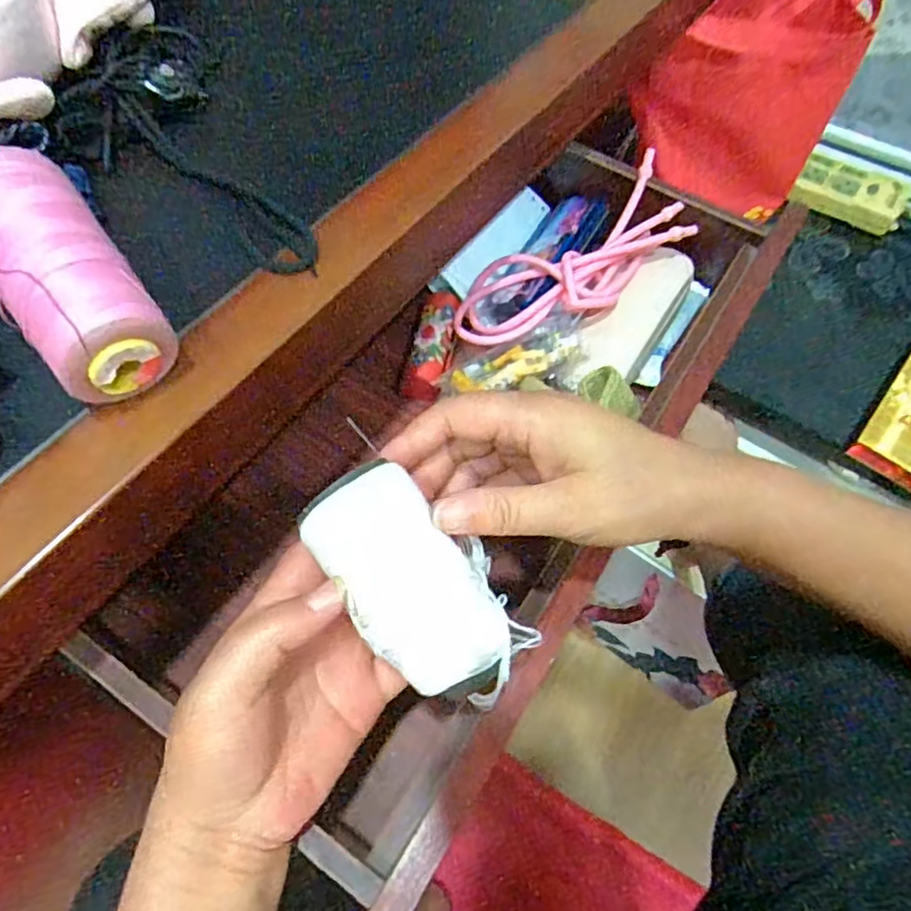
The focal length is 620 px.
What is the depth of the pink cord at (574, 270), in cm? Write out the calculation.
Edges: (478, 346), (675, 202)
True size ≈ 19.3 cm
Apparent size = sqrt((675 - 478)^2 + (346 - 202)^2) = 244 px
Distance = focal length * true size / apparent size = 620 * 19.3 / 244 = 49.0 cm
